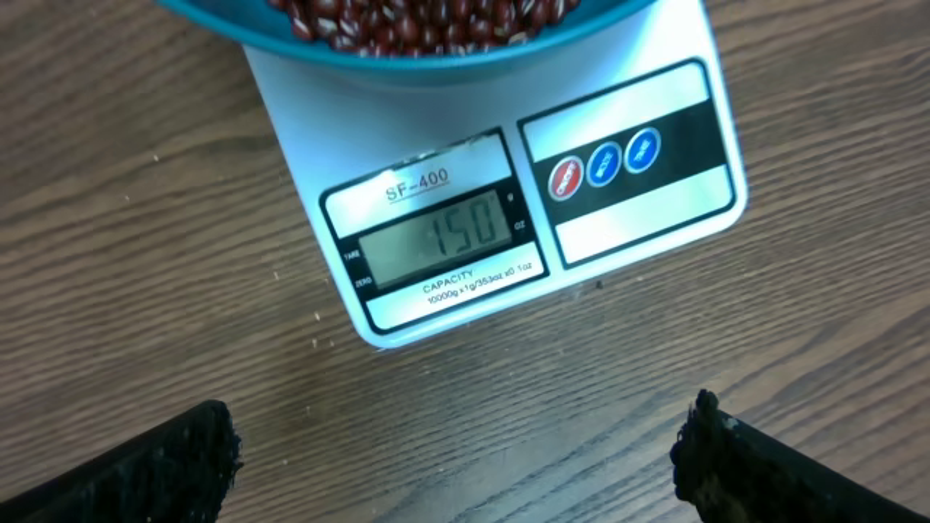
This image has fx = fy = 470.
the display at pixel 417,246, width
Close to 1.9 centimetres.

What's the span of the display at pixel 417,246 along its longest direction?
Looks like 5.1 centimetres.

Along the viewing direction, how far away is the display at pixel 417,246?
The depth is 16.9 centimetres.

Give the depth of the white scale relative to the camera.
Maybe 16.6 centimetres.

